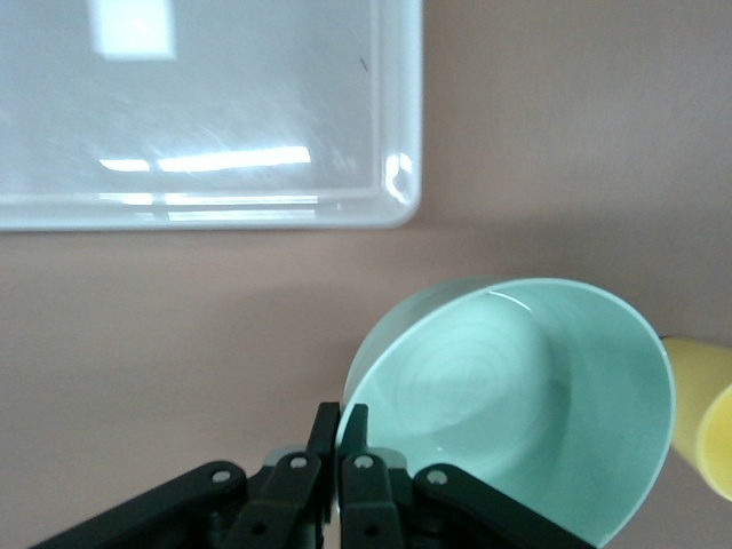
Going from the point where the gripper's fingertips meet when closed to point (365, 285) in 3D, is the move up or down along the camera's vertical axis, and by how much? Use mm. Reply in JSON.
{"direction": "up", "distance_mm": 58}

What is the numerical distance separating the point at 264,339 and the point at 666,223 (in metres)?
0.278

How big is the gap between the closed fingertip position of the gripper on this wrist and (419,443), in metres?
0.045

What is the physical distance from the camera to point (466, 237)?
0.290 m

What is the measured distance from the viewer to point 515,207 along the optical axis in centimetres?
28.7

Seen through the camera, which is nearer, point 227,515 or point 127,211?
point 227,515

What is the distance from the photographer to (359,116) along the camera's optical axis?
27.7 centimetres

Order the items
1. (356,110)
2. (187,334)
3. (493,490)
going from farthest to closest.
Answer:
1. (187,334)
2. (356,110)
3. (493,490)

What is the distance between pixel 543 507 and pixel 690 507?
9.25 inches

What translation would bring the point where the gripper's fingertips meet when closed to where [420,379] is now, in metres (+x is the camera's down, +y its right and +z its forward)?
(-0.019, 0.032, 0.026)

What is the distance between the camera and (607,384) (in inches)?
6.81

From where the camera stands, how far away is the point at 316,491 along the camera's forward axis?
0.361 feet

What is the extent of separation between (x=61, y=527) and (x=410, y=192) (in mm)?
351

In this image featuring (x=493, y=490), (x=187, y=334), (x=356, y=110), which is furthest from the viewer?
(x=187, y=334)

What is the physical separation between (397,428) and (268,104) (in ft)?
0.680

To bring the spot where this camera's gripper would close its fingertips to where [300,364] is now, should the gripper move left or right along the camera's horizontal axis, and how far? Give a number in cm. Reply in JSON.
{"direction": "left", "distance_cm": 3.7}

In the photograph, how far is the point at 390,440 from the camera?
0.189 meters

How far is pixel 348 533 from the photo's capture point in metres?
0.084

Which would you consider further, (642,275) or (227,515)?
(642,275)

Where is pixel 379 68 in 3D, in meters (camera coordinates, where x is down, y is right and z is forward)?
(-0.130, 0.006, 0.272)

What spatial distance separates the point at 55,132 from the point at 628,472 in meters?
0.356

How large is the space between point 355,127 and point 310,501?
0.229 m

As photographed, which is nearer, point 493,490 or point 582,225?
point 493,490

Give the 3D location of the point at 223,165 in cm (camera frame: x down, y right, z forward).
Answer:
(-7.3, -9.3, 28.2)

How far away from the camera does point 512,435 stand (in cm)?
19.7

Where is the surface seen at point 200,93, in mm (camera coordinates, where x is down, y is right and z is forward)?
(-116, -105, 274)

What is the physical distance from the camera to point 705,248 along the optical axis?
0.958 ft
